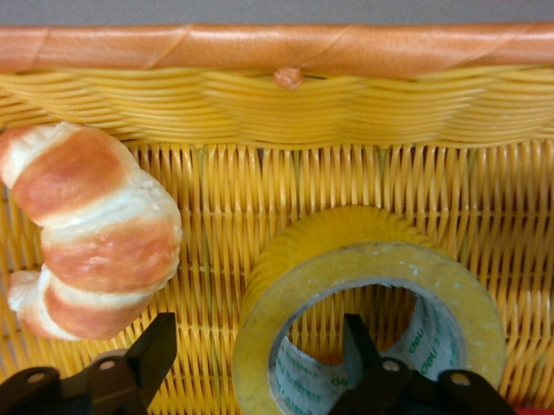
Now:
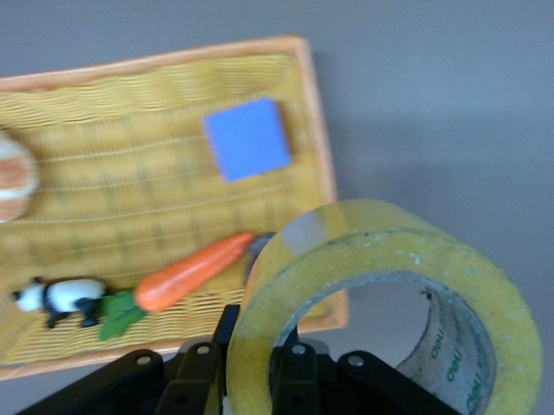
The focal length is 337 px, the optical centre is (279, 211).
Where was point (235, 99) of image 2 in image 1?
out of view
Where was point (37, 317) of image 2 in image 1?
out of view
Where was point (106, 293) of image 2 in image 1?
out of view
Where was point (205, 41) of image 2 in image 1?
out of view
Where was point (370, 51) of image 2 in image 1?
out of view
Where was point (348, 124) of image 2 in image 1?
out of view
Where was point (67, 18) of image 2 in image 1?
out of view
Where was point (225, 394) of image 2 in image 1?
on the gripper
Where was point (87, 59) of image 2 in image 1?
[341, 15]
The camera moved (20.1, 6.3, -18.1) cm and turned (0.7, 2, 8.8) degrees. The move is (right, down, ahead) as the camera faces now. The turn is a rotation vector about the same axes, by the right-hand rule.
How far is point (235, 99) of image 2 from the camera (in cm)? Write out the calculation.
Match in image 1: out of view, so can't triangulate
Estimated depth ≈ 34.4 cm
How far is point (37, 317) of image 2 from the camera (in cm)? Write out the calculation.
Match in image 1: out of view, so can't triangulate
Estimated depth ≈ 38.3 cm
